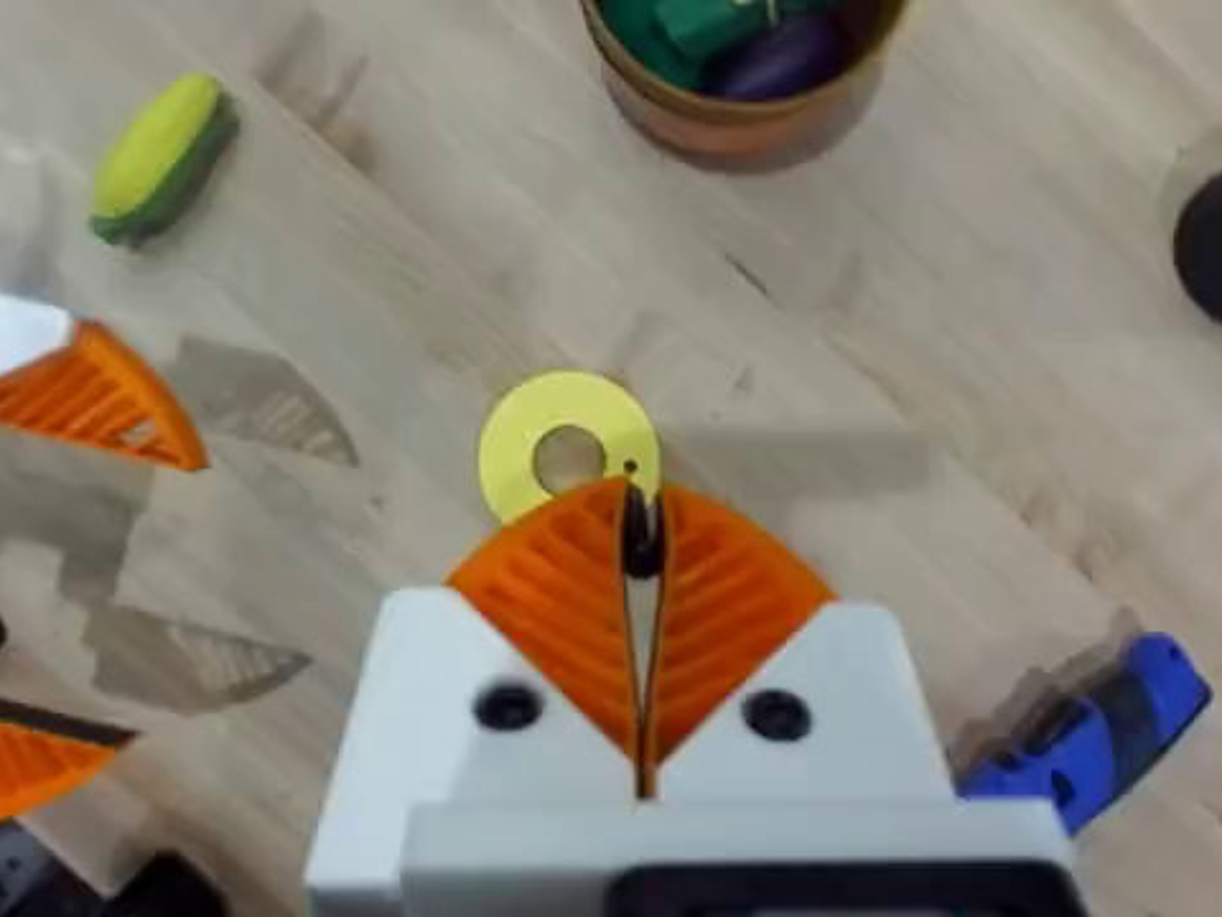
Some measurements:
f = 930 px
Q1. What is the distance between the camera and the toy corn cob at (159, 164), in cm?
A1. 43.0

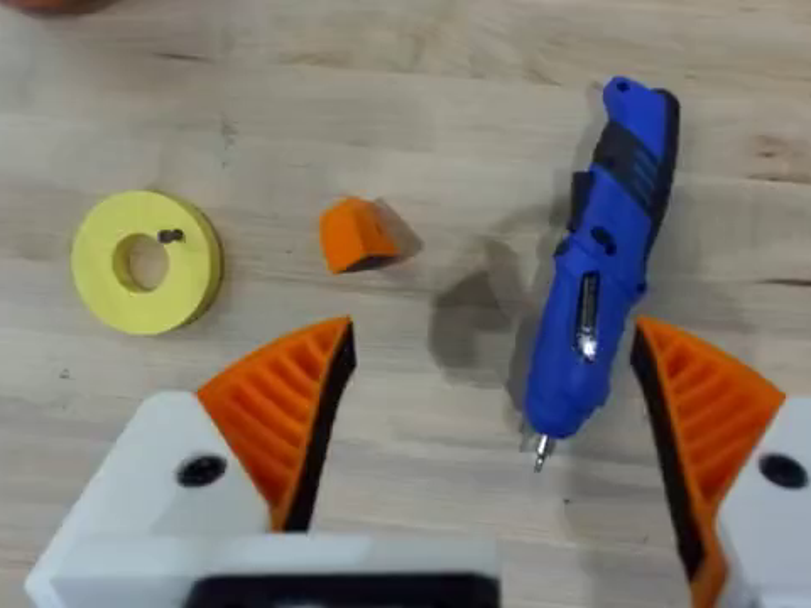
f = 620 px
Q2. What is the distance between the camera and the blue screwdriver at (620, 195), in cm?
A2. 34.1

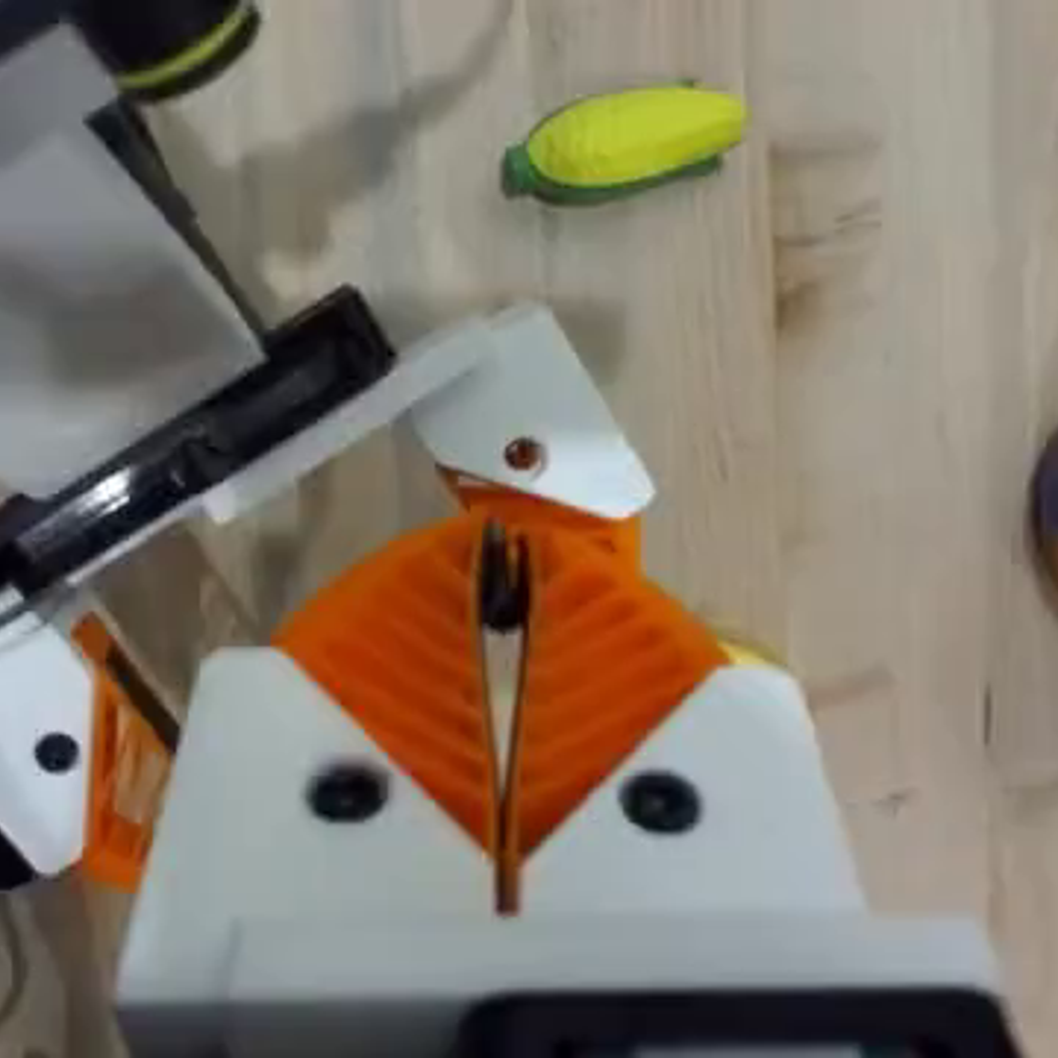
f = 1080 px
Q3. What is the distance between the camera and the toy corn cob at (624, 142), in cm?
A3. 38.3

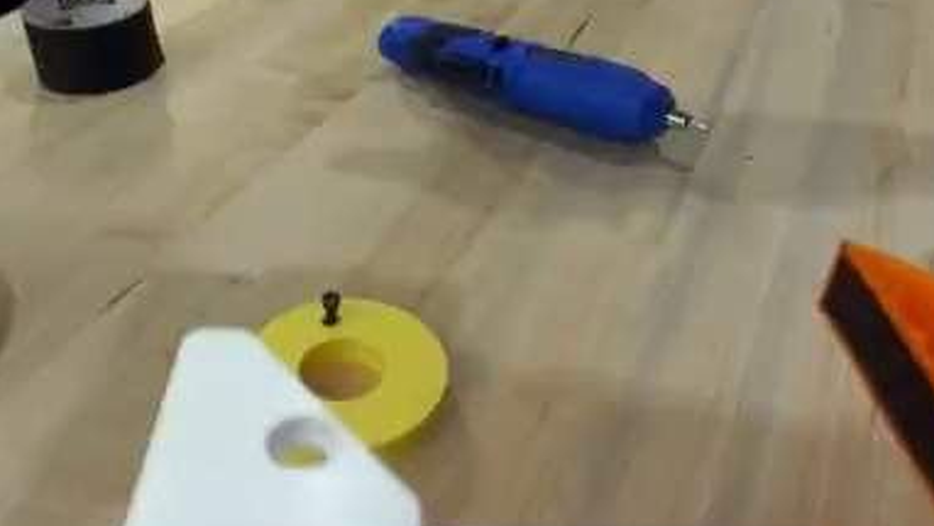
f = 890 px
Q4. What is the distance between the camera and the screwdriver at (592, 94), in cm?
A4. 53.4

